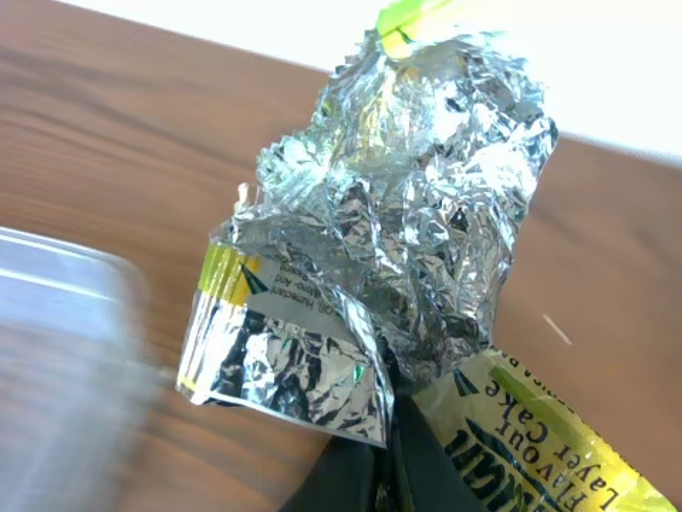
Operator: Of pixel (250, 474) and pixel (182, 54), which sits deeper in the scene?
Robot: Pixel (182, 54)
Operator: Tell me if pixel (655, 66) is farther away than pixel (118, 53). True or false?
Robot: False
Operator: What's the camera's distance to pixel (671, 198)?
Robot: 37.7 cm
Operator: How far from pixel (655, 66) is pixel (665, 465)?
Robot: 29.3 cm
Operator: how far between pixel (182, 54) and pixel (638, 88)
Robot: 38.8 cm
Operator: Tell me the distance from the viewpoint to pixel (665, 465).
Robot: 26.1 cm
